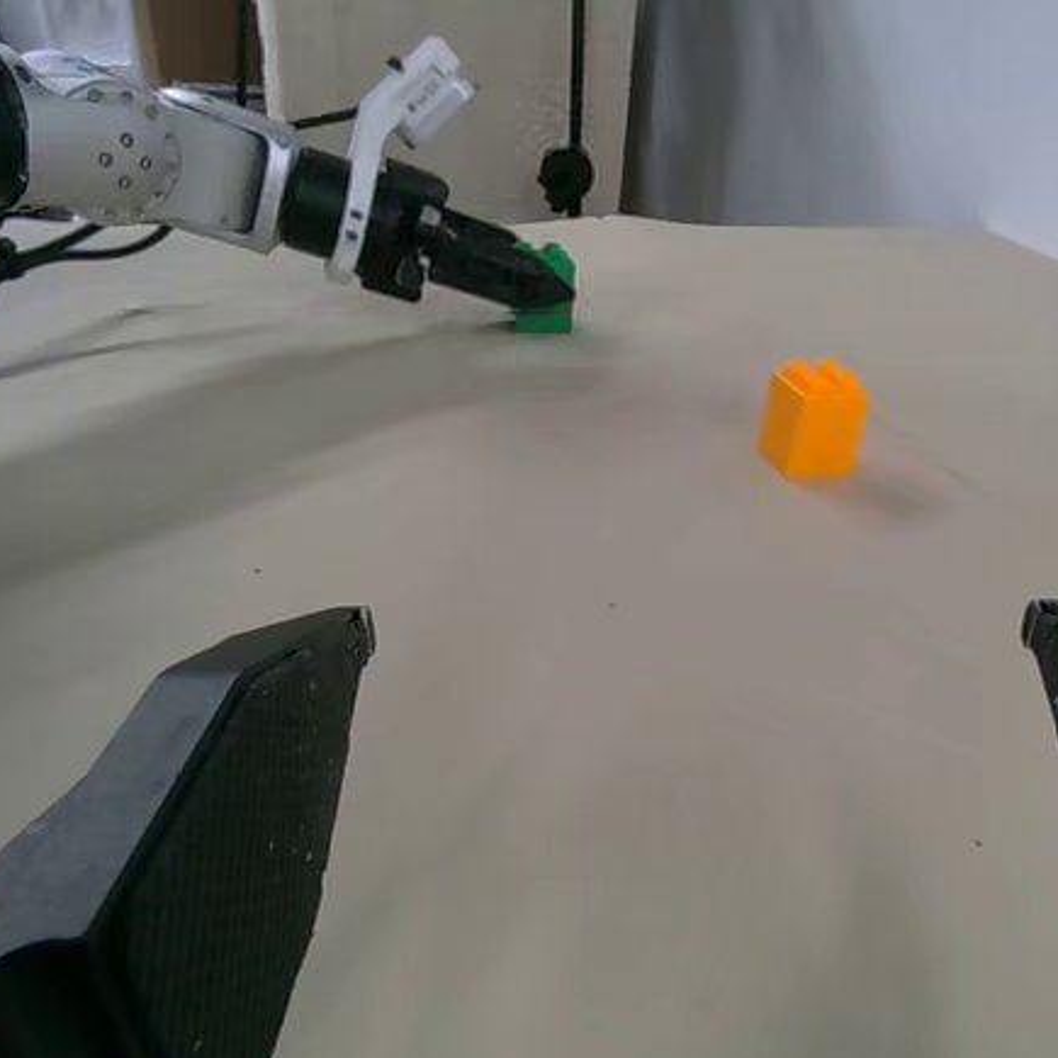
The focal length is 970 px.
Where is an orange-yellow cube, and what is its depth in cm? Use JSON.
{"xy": [811, 417], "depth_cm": 39.7}
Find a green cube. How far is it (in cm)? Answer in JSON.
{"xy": [546, 319], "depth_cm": 52.2}
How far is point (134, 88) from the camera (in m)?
0.38
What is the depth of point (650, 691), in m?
0.28
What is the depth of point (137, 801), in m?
0.06
